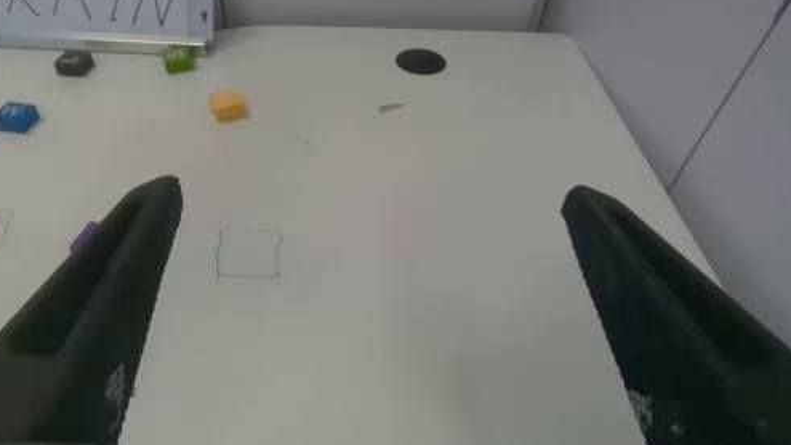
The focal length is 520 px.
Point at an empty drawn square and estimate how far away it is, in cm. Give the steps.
Location: (248, 253)
Opposite edges: (216, 253), (277, 253)
Span in pixels = 277 - 216 = 61 px
Real span ~ 4.7 cm
Depth = focal length * real span / span in pixels = 520 * 4.7 / 61 = 40.1 cm
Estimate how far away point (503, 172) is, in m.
0.476
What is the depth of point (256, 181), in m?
0.460
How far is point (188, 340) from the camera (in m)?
0.349
